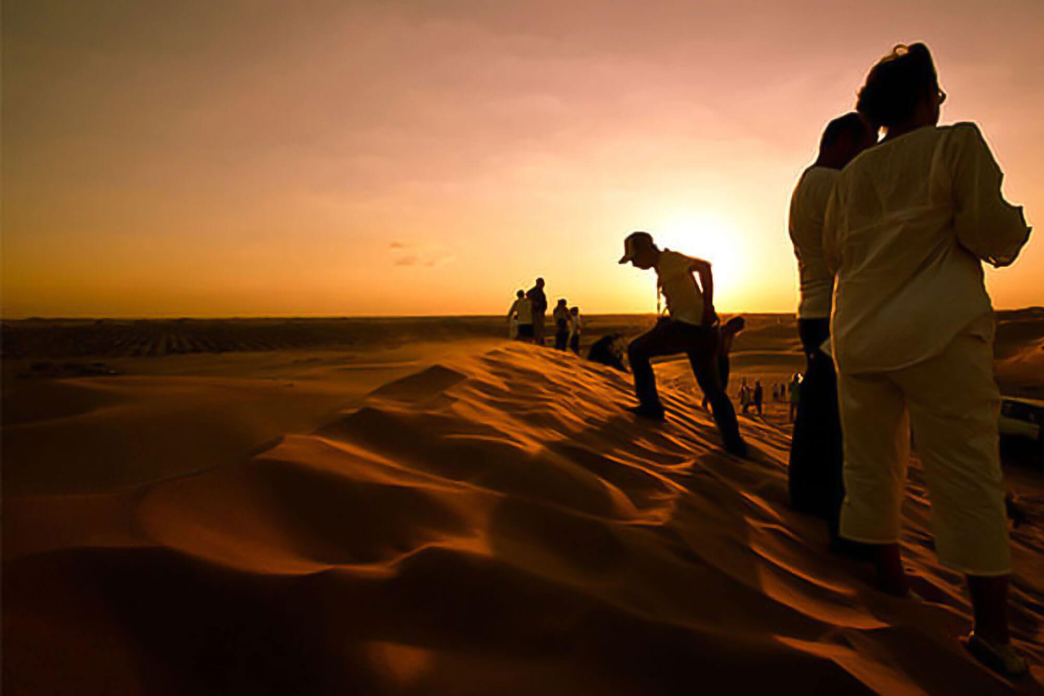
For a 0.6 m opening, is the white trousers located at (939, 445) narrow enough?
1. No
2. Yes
2. Yes

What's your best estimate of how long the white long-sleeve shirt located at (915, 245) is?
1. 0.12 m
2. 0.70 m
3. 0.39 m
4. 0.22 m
2. 0.70 m

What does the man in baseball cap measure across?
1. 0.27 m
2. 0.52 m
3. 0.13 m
2. 0.52 m

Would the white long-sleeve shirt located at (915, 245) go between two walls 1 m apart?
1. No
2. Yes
2. Yes

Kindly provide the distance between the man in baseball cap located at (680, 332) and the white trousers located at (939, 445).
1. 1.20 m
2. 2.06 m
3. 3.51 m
2. 2.06 m

